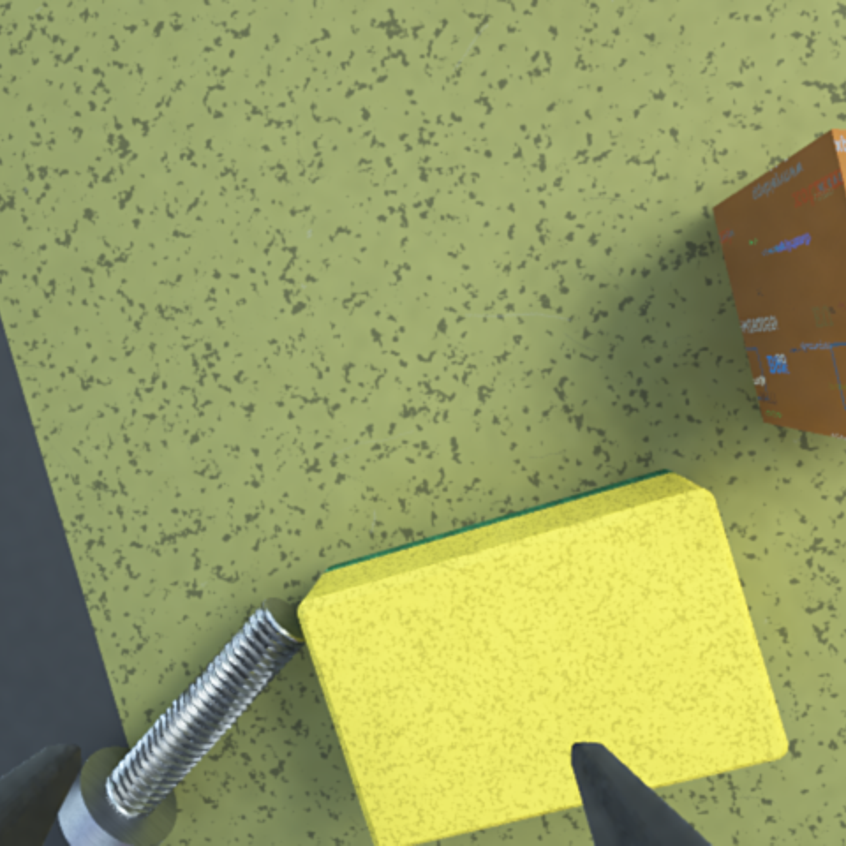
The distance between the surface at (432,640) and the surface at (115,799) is 10 cm.
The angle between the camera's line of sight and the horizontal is 84°.
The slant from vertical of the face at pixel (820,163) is 0°.
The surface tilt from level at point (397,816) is 0°.
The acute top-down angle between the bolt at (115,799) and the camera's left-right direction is 49°.
